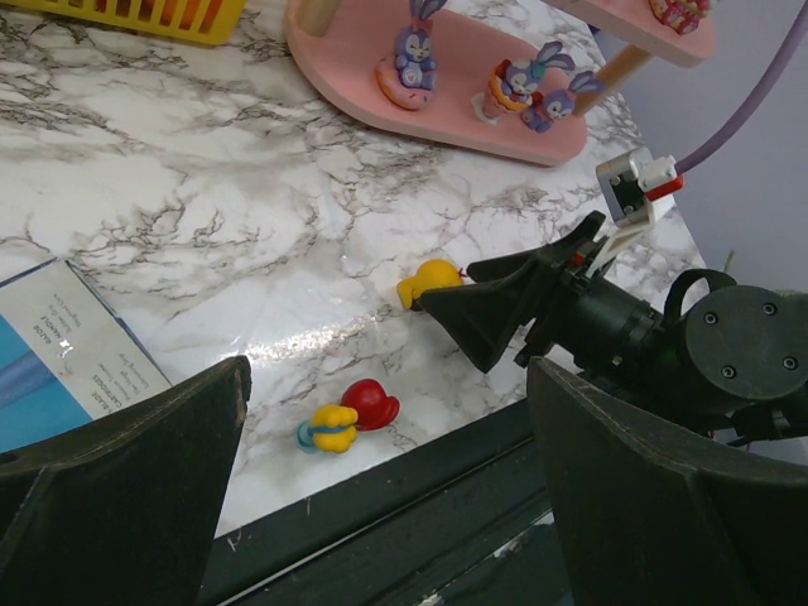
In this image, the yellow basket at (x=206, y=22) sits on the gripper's left.
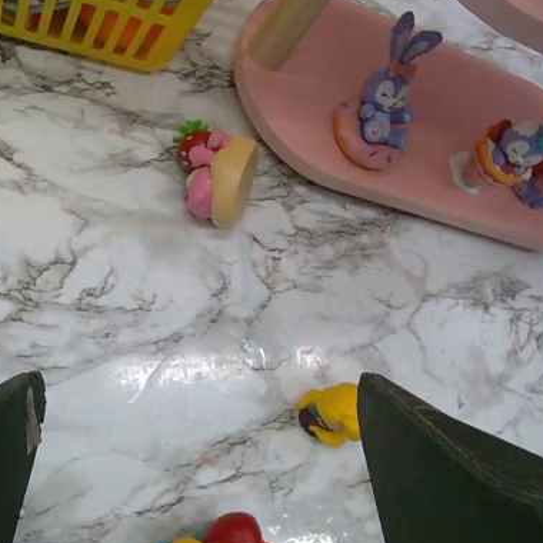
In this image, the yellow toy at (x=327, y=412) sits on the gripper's right.
